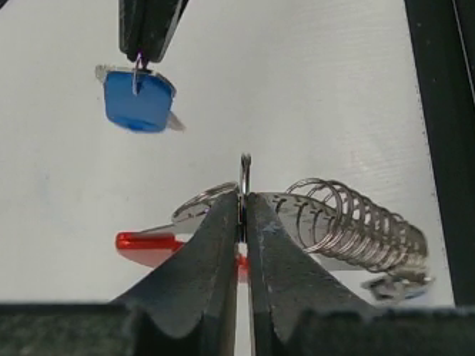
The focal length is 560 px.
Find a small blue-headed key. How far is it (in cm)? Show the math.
Position in the image: (139, 94)
Opposite edges: (104, 98), (173, 98)
Span in the image = 173 − 104 = 69 px
True span ≈ 2.1 cm
Distance = focal length × true span ÷ span in the image = 560 × 2.1 ÷ 69 = 17.0 cm
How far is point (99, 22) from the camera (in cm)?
51.1
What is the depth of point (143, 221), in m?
0.419
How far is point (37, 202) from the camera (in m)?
0.452
